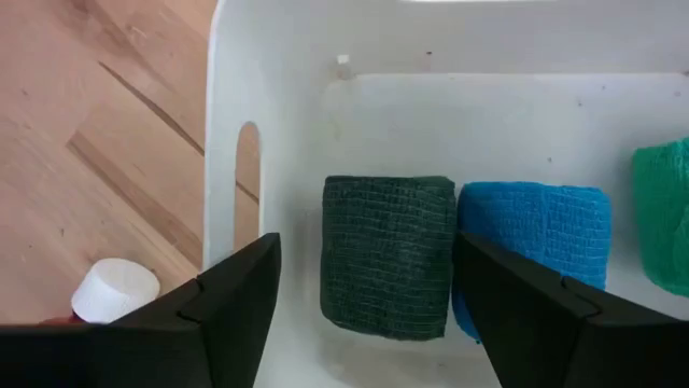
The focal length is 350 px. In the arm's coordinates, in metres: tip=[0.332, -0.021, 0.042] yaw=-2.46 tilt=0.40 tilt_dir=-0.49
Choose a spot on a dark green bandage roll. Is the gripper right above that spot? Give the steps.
Dark green bandage roll: at (389, 215)
Spot straight below the gripper: (377, 253)
Gap right in the picture ≈ 0.003 m
Gap up in the picture ≈ 0.012 m
Picture right, in the arm's axes = (cos(yaw), sin(yaw)) = (cos(-2.46), sin(-2.46)) = (-0.777, -0.630)
Picture up, in the arm's axes = (-sin(yaw), cos(yaw)) = (0.630, -0.777)
Move = gap right * picture right + gap up * picture up = 0.003 * (-0.777, -0.630) + 0.012 * (0.630, -0.777) = (0.005, -0.011) m
Target = tip + move = (0.332, -0.021) + (0.005, -0.011) = (0.337, -0.032) m
Length of the move = sqrt(0.005^2 + (-0.011)^2) = 0.012 m
Lined up (within 0.02 m)? 0.012 < 0.02, so yes
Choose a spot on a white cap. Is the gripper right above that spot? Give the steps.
White cap: at (121, 286)
Spot straight below the gripper: (377, 253)
Gap right in the picture ≈ -0.112 m
Gap up in the picture ≈ -0.022 m
Picture right, in the arm's axes = (cos(yaw), sin(yaw)) = (cos(-2.46), sin(-2.46)) = (-0.777, -0.630)
Picture up, in the arm's axes = (-sin(yaw), cos(yaw)) = (0.630, -0.777)
Move = gap right * picture right + gap up * picture up = -0.112 * (-0.777, -0.630) + (-0.022) * (0.630, -0.777) = (0.073, 0.088) m
Target = tip + move = (0.332, -0.021) + (0.073, 0.088) = (0.405, 0.067) m
Length of the move = sqrt(0.073^2 + 0.088^2) = 0.114 m
Lined up (within 0.02 m)? 0.114 >= 0.02, so no
